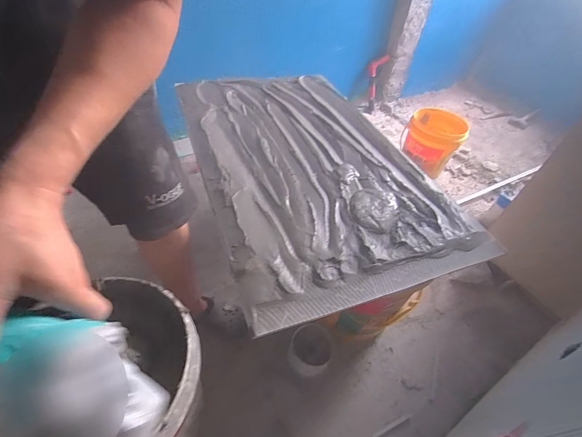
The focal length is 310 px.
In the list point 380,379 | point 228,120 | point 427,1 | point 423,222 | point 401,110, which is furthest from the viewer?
point 401,110

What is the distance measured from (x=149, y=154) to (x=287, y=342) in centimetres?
55.8

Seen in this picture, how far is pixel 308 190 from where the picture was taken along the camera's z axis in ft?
2.470

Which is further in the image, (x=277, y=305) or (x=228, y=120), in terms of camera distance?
(x=228, y=120)

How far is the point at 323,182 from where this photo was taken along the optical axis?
2.584 ft

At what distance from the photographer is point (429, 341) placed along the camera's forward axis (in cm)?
90.5

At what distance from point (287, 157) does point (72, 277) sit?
0.649 meters

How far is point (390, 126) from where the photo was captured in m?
1.739

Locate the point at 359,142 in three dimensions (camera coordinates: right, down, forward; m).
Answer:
(0.208, -0.229, 0.933)

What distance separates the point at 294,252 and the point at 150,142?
1.083 ft

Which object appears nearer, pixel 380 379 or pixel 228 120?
pixel 380 379

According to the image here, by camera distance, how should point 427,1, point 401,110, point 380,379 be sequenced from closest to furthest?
1. point 380,379
2. point 427,1
3. point 401,110

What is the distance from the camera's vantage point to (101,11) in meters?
0.288

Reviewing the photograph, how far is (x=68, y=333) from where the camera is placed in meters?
0.238

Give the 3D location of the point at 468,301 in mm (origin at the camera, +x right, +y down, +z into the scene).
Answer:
(578, 268, 1004)

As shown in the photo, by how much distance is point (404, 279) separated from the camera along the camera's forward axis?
2.049ft

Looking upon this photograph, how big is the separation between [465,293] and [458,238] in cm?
44.9

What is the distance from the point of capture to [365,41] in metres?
1.621

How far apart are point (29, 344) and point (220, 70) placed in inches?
70.74

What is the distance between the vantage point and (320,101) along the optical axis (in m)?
1.098

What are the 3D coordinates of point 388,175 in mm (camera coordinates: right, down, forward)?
(261, -115, 830)

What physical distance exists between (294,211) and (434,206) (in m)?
0.352

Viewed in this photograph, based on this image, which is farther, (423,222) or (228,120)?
(228,120)
